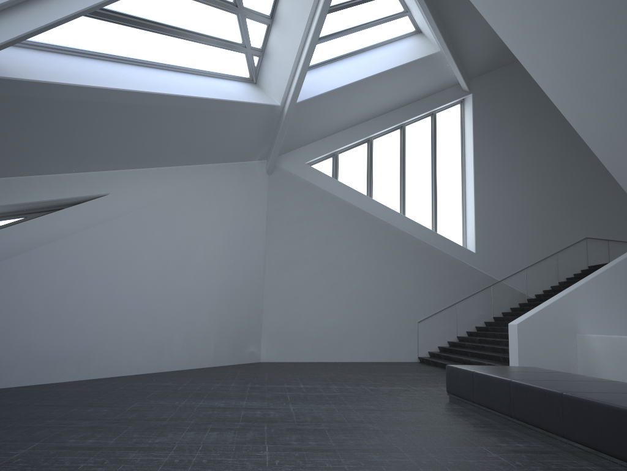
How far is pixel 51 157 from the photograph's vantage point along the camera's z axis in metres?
9.79

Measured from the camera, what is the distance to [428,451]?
523cm

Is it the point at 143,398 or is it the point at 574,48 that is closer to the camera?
the point at 143,398

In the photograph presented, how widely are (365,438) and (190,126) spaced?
8.70 metres

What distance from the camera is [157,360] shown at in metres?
11.9

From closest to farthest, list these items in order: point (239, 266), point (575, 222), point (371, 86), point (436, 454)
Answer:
point (436, 454) < point (239, 266) < point (371, 86) < point (575, 222)

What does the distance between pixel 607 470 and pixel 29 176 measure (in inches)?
378

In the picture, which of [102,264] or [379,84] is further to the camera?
[379,84]

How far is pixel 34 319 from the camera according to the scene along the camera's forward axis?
9.33m

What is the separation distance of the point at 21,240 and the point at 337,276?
379 inches

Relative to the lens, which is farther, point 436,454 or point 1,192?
point 1,192

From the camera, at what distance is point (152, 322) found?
1186cm

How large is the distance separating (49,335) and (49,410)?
3062mm

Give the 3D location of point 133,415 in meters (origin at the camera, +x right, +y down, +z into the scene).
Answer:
(-2.22, 2.21, 6.68)

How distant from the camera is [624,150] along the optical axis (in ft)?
40.0

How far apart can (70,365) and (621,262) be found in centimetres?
1228

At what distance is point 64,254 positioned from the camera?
32.6 ft

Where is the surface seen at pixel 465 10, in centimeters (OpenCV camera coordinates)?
(455, -675, 1630)

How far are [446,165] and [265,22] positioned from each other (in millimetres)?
9138

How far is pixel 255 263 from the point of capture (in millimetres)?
15688

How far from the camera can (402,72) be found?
17000 millimetres

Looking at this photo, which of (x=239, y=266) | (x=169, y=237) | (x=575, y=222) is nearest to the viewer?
(x=169, y=237)

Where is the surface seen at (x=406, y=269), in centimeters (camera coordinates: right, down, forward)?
(307, 112, 1784)
